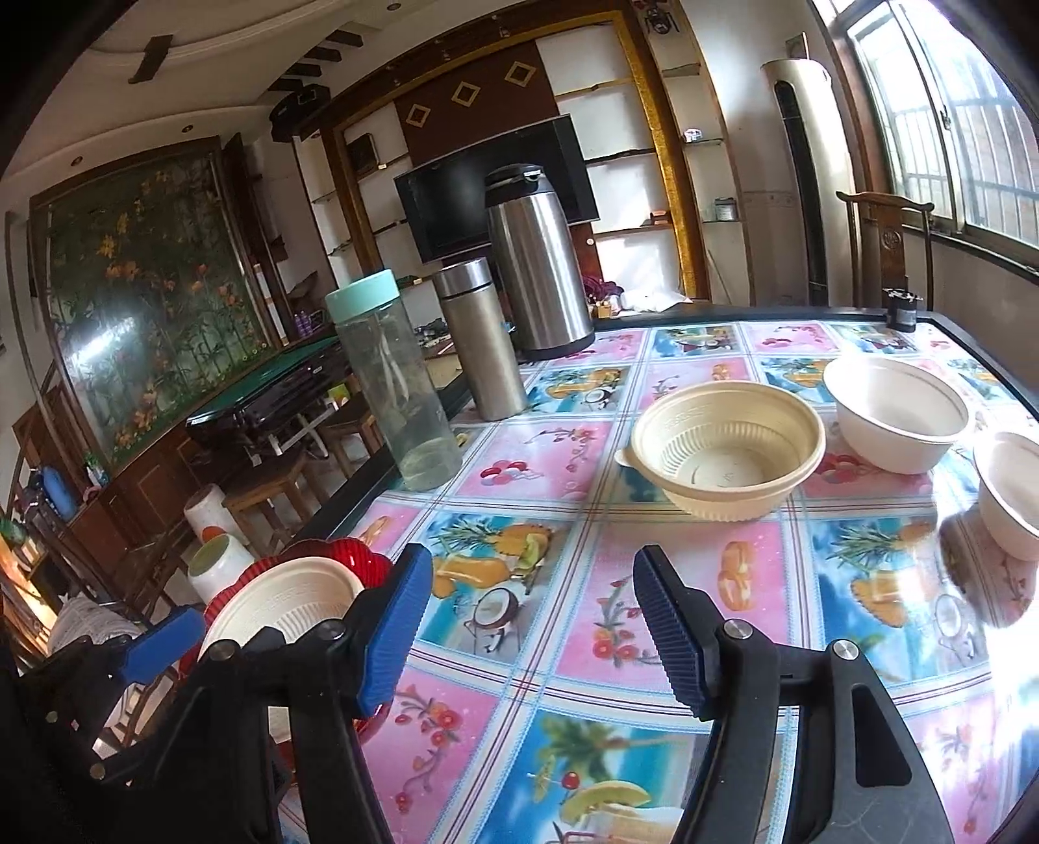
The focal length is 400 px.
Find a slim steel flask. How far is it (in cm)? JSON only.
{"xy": [480, 338], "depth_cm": 43.0}
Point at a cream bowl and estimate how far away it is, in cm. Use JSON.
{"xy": [721, 447], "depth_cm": 31.1}
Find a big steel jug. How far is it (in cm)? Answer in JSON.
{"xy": [538, 259], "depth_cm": 54.8}
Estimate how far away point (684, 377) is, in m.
0.449
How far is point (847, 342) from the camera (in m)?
0.423
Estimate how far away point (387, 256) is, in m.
2.666
